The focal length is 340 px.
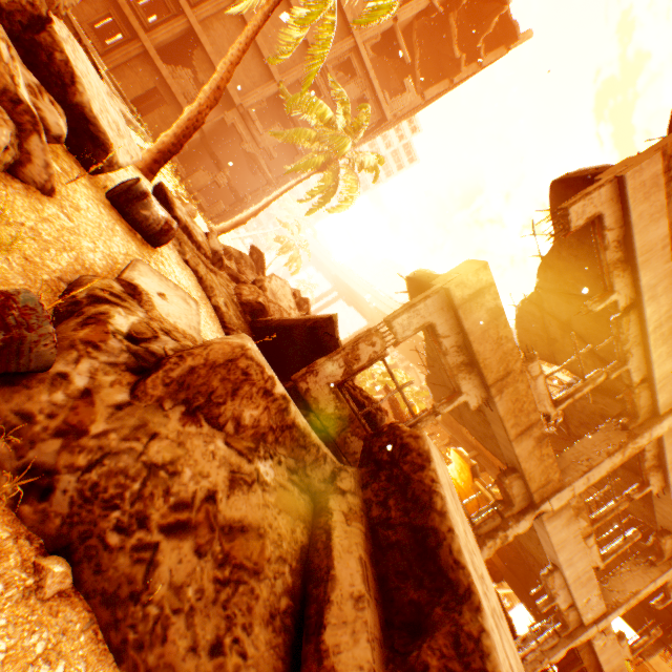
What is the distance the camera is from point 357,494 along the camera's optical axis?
11.1 ft

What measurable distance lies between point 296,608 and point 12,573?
1.74 m

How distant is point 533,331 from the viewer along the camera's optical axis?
29.6 feet

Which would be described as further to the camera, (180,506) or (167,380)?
(167,380)

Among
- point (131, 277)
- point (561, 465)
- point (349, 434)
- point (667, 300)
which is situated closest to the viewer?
point (131, 277)

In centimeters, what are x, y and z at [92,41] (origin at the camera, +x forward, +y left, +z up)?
(1967, 1423, 1724)

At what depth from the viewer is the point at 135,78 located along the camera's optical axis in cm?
2075

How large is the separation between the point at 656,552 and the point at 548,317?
6581 millimetres

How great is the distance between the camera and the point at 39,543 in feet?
6.47

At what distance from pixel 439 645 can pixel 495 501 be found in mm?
5293

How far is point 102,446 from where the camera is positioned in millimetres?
2129

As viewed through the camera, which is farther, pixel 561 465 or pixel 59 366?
pixel 561 465

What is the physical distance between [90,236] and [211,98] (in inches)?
299

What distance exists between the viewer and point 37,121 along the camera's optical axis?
10.2 ft

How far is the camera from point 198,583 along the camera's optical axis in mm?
2201

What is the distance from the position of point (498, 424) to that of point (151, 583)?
17.4ft

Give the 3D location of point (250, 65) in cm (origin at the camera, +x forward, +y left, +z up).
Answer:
(2206, 562, 1775)

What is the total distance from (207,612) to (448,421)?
73.5 feet

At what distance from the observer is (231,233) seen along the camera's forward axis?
2368 inches

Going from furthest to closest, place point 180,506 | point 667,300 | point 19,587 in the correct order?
1. point 667,300
2. point 180,506
3. point 19,587

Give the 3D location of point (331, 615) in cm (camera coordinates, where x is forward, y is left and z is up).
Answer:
(230, 3, -192)

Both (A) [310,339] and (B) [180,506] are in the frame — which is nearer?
(B) [180,506]

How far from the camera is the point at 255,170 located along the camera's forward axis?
29.5 meters
